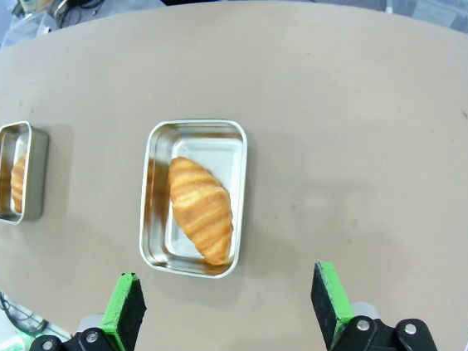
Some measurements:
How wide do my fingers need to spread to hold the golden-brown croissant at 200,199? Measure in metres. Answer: Somewhere near 0.069m.
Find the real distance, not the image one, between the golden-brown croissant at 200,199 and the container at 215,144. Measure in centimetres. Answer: I'd say 8.7cm.
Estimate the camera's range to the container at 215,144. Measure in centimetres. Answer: It's roughly 39.2cm from the lens.
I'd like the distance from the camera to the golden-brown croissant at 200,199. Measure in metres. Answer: It's about 0.348m away.
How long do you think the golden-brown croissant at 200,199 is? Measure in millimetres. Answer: 123mm or so.
